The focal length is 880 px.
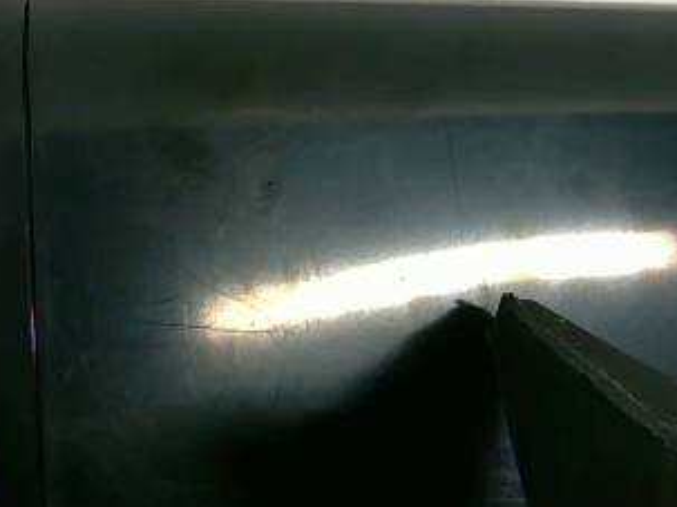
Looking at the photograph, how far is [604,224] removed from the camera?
153 millimetres

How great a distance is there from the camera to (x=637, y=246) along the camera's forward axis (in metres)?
0.155

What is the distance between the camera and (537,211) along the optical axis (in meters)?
0.149

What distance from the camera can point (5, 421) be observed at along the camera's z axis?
120 millimetres

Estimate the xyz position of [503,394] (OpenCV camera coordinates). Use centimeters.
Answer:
(2.7, 2.3, 14.9)

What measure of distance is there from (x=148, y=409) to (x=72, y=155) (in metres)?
0.039

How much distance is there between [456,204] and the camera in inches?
5.69

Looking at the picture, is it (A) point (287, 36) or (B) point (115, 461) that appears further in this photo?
(A) point (287, 36)

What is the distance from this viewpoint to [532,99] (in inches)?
5.98

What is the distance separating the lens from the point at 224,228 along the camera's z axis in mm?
132

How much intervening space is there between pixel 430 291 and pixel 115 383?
2.01 inches

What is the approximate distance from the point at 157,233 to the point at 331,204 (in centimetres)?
2.8

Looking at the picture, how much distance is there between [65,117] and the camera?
127mm

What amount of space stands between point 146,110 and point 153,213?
16mm

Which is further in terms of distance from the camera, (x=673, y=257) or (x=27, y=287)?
(x=673, y=257)

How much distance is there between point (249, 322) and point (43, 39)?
0.054 meters

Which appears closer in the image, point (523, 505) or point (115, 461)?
point (115, 461)

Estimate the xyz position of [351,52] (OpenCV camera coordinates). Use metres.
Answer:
(0.002, -0.033, 0.145)

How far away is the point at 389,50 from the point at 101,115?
0.050 metres

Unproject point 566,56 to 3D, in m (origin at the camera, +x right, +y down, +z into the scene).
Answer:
(0.041, -0.035, 0.158)

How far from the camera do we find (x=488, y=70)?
0.496ft
